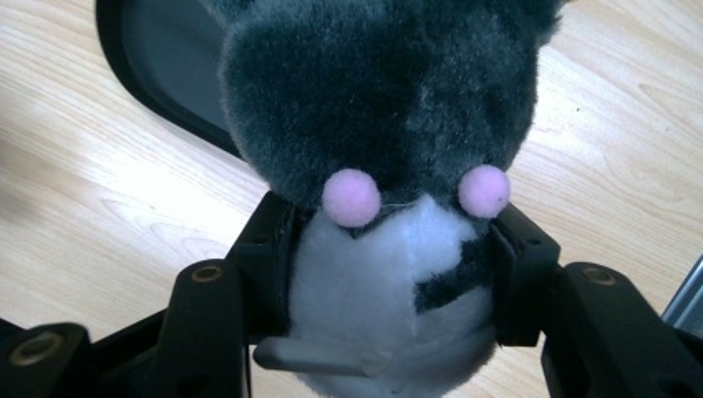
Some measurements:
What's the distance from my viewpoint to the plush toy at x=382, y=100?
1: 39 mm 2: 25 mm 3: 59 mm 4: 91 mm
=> 3
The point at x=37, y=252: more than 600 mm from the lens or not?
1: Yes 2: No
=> 2
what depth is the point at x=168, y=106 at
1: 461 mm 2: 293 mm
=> 2
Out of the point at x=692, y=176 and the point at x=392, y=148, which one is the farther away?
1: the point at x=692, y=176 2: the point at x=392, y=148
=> 1
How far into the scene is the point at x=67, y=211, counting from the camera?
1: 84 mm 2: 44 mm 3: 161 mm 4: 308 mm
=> 4
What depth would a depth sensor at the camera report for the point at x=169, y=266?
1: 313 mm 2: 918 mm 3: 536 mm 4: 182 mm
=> 1
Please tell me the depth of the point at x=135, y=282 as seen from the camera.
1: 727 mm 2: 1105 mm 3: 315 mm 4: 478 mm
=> 3
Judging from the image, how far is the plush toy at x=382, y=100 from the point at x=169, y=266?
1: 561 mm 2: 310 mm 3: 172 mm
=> 2
